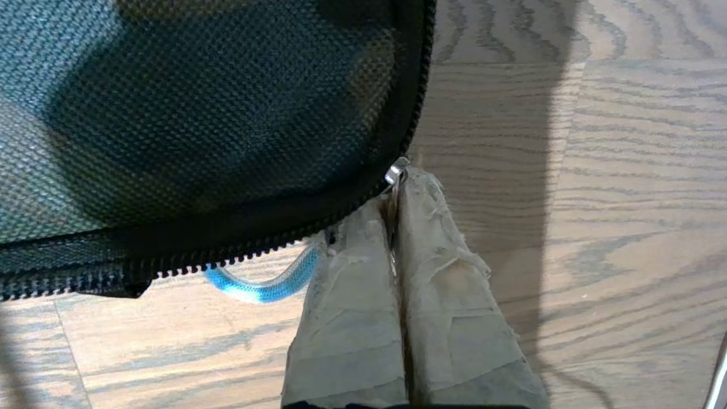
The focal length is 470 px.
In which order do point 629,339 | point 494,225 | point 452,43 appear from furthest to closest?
point 629,339 > point 494,225 > point 452,43

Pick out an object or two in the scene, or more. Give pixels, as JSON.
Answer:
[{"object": "black zipper", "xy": [241, 255]}]

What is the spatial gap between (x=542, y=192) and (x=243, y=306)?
0.715 ft

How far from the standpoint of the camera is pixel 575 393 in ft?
1.516

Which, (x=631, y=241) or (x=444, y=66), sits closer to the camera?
(x=444, y=66)

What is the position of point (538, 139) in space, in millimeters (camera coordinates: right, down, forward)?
(113, -42, 311)

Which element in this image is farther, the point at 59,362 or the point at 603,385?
the point at 603,385

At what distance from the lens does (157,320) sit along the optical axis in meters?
0.291

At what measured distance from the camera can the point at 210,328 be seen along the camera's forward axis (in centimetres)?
30.5

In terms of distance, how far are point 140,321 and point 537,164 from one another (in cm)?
27.6

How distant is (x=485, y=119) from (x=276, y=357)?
21.5cm

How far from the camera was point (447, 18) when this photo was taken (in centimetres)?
26.0

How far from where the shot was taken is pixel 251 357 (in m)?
0.327

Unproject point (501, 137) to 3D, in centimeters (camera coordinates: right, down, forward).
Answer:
(8.8, -4.2, 30.4)

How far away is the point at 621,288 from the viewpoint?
40.1cm

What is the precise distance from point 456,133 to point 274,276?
0.145 metres

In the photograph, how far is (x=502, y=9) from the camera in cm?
26.6

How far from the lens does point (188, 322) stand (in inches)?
11.75
